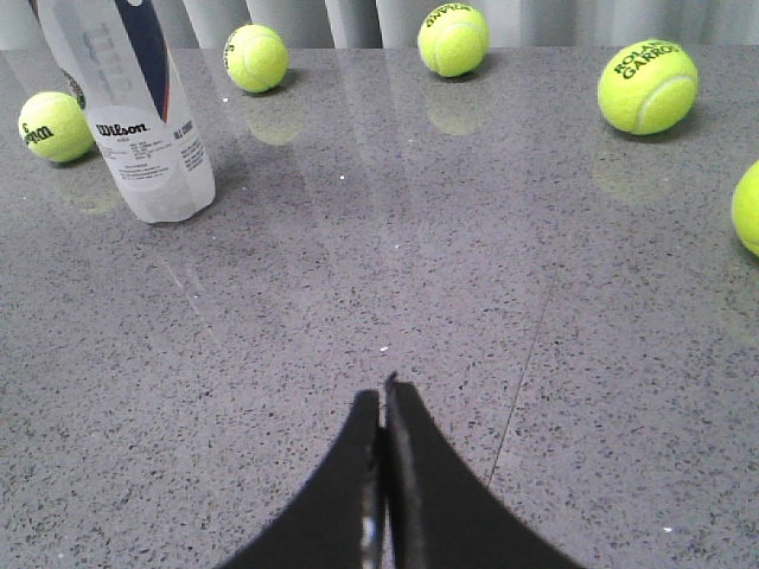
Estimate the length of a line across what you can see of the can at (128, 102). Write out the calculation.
Physical size ≈ 6.7 cm
Edge pixels: (87, 119), (181, 83)
Apparent size = √((181 - 87)² + (119 - 83)²) = 101 px
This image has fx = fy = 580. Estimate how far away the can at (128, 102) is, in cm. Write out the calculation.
Depth = focal length × physical size / apparent size = 580 × 6.7 / 101 = 38.5 cm
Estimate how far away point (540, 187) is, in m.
0.41
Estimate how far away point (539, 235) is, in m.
0.37
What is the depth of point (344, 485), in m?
0.08
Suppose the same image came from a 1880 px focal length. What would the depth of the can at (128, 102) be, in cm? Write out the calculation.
Depth = focal length × physical size / apparent size = 1880 × 6.7 / 101 = 124.7 cm
